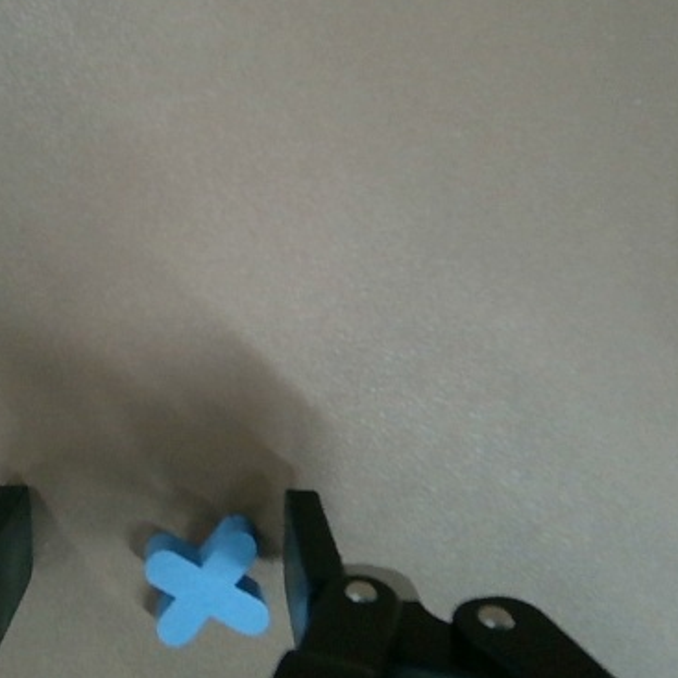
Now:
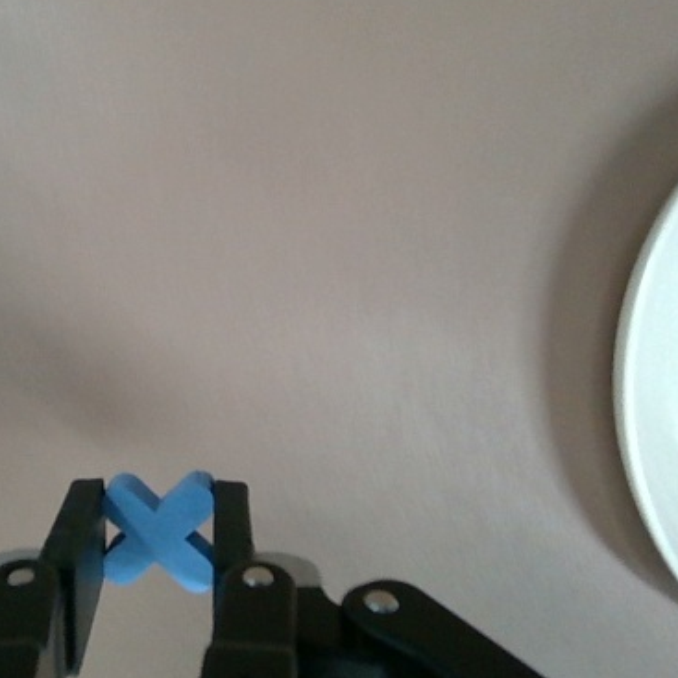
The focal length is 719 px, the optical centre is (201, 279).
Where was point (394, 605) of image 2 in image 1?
on the gripper
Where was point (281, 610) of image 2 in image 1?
on the gripper
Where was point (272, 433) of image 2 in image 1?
[319, 222]
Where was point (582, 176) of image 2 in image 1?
out of view
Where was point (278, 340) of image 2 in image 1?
[344, 86]
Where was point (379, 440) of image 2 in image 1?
[470, 254]
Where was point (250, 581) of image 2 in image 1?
on the gripper
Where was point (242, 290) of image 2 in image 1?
[302, 4]
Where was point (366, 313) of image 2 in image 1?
[477, 63]
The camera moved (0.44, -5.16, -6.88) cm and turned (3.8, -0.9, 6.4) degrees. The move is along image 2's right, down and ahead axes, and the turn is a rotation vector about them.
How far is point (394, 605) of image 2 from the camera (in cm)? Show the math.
Same point in image 1: it moves with the camera, so can't triangulate
Estimated depth: about 10.8 cm
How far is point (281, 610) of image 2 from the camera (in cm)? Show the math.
Same point in image 1: it moves with the camera, so can't triangulate
Estimated depth: about 10.9 cm
